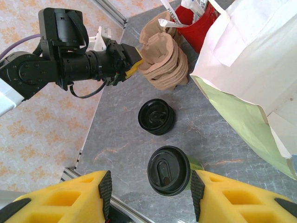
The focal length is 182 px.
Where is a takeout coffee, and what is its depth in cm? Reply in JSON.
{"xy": [168, 170], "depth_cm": 31.9}
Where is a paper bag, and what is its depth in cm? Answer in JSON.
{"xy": [246, 79], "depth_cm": 23.2}
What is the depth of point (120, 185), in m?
0.54
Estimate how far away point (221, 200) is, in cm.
6.3
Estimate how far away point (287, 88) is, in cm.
31.1
